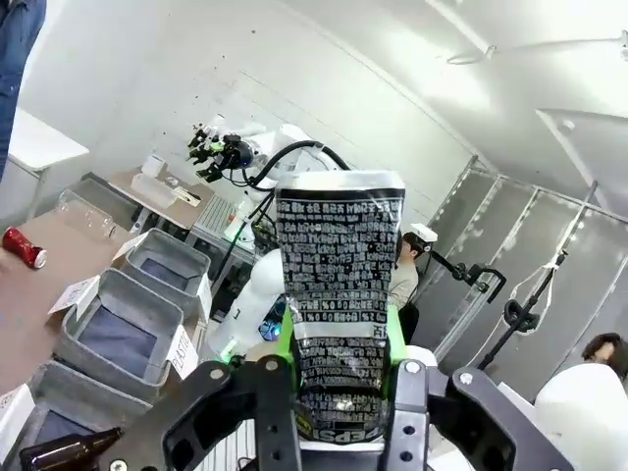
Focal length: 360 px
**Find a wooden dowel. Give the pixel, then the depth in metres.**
No wooden dowel in this image

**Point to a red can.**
(22, 246)

